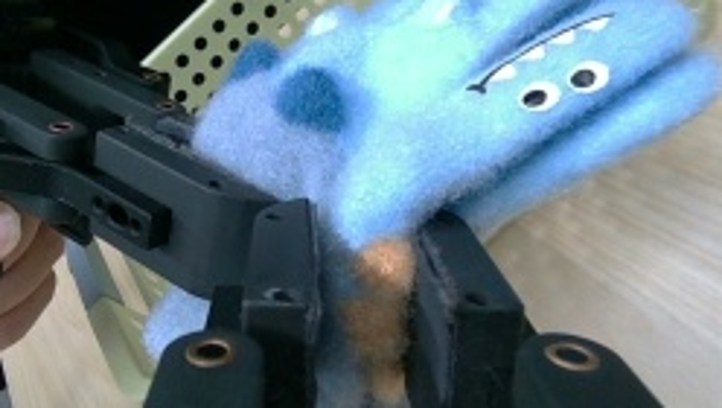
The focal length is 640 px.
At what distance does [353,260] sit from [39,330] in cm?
37.9

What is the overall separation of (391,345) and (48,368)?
353 millimetres

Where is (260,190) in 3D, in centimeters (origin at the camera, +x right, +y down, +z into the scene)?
(-1.8, -0.2, 11.4)

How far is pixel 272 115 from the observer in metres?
0.11

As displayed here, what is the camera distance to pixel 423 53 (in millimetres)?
108

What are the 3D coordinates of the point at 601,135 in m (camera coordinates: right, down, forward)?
(0.037, -0.011, 0.104)

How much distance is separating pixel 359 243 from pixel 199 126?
5.4 centimetres

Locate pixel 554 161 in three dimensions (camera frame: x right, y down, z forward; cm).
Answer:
(3.0, -0.7, 10.5)

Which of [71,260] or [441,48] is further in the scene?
[71,260]

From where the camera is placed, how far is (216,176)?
0.12 metres

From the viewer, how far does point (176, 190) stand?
0.12 meters

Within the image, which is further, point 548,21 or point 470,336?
point 548,21

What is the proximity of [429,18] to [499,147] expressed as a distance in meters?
0.03

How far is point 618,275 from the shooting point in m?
0.25

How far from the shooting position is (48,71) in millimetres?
161

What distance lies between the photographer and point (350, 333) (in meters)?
0.09

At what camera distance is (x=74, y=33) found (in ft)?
0.58

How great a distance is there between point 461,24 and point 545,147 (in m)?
0.03

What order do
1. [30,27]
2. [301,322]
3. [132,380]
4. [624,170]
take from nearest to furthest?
[301,322] → [30,27] → [132,380] → [624,170]

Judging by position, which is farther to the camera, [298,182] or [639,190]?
[639,190]

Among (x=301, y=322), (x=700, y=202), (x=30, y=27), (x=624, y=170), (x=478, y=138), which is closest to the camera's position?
(x=301, y=322)

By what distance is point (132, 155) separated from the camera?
12.3 cm

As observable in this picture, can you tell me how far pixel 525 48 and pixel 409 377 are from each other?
54 mm
